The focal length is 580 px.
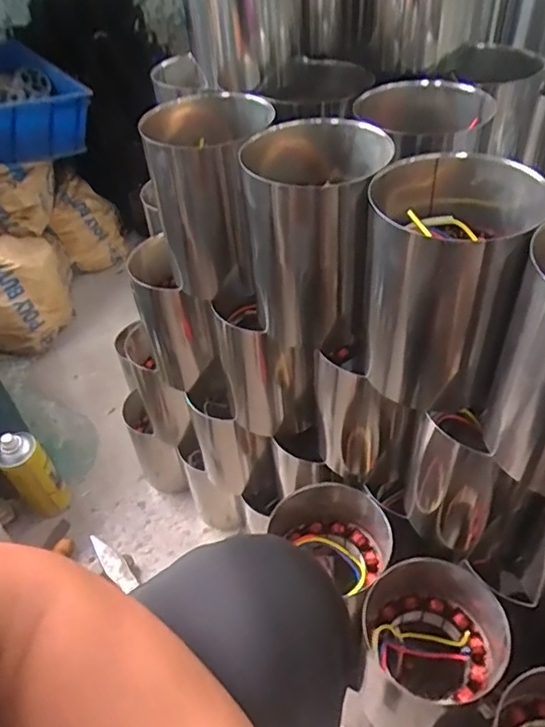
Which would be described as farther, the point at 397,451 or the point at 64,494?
the point at 64,494

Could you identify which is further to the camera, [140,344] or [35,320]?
[35,320]

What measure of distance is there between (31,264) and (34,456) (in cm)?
50.1

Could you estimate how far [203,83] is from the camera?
0.607 metres

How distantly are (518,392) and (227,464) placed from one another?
599 mm

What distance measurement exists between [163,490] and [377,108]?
69.6 centimetres

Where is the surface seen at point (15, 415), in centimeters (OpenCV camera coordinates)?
(-38.5, 7.7, 86.6)

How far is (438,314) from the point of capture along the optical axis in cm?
43.9

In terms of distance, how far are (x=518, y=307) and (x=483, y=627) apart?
0.343 metres

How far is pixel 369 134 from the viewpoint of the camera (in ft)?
1.604

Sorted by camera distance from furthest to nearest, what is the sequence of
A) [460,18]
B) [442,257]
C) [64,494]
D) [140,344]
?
[64,494]
[140,344]
[460,18]
[442,257]

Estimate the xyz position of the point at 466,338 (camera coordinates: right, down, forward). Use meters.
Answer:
(0.147, -0.019, 0.440)

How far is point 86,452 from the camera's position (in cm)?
103.0

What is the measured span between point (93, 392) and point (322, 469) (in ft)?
2.188

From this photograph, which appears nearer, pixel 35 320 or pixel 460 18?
pixel 460 18

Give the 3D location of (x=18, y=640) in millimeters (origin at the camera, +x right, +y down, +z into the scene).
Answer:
(-118, 128, 268)

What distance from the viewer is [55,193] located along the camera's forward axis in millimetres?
1302

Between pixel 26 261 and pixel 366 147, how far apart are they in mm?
916

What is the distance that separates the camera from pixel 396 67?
1.914ft

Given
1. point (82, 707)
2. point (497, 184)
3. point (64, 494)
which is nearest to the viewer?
point (82, 707)

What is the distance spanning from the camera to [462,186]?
45.4cm

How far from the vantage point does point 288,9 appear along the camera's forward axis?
1.820ft

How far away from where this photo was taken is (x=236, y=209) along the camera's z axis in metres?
0.546
